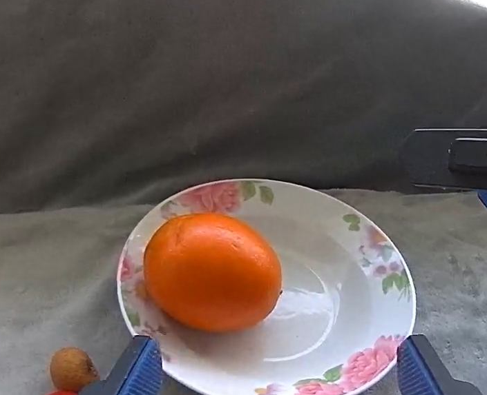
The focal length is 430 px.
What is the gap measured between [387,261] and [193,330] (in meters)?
0.132

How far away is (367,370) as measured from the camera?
0.660 feet

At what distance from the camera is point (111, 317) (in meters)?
0.238

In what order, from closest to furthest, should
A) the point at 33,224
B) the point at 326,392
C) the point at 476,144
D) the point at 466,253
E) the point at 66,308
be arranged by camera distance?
the point at 476,144 < the point at 326,392 < the point at 66,308 < the point at 33,224 < the point at 466,253

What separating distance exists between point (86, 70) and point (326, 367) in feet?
0.823

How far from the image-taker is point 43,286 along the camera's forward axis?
24.8cm

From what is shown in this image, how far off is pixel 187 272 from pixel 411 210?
239 millimetres

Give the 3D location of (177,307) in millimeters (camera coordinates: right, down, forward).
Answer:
(-34, 55, 208)

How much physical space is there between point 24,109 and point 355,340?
0.279 metres

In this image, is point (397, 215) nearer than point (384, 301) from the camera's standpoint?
No

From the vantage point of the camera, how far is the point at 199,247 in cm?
20.7

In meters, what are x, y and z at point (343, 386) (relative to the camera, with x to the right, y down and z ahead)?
(0.048, 0.093, 0.192)

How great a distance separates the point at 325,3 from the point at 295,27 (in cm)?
2.9

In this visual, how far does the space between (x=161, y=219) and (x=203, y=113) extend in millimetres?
96

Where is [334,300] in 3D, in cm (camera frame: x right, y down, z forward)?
(5.9, 6.7, 26.6)

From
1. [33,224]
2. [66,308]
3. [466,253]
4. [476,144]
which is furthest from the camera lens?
[466,253]

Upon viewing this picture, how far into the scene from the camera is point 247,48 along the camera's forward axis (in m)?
0.300

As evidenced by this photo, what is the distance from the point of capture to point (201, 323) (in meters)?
0.212

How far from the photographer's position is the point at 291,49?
1.005ft

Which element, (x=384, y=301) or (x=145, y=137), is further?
(x=145, y=137)

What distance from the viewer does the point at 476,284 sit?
0.972 feet

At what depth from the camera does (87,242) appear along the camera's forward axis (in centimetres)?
28.4
